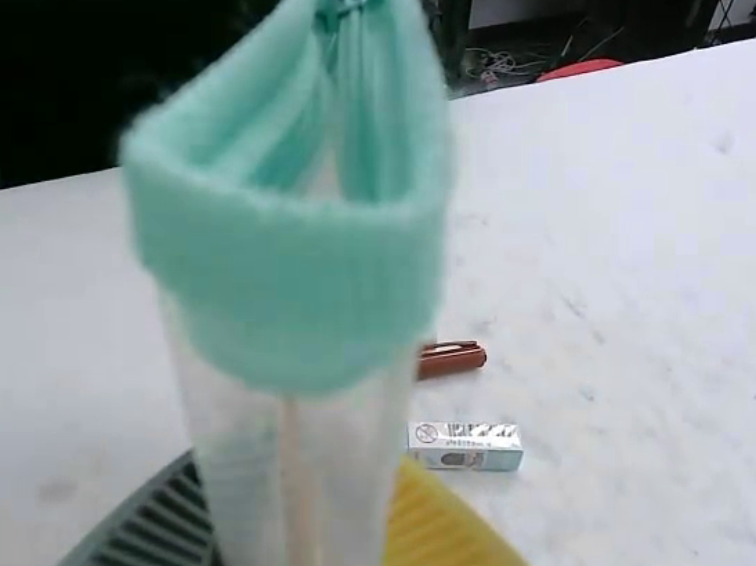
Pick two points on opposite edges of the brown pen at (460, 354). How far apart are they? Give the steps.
Physical size ≈ 3.6 cm
Edge pixels: (419, 363), (486, 350)
Apparent size = √((486 − 419)² + (363 − 350)²) = 68 px
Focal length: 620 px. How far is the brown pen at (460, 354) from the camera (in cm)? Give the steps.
Distance from the camera = focal length × physical size / apparent size = 620 × 3.6 / 68 = 32.8 cm
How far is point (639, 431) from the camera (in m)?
0.303
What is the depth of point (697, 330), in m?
0.351
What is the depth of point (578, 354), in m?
0.341
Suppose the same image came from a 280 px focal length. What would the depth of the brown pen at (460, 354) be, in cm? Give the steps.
Distance from the camera = focal length × physical size / apparent size = 280 × 3.6 / 68 = 14.8 cm
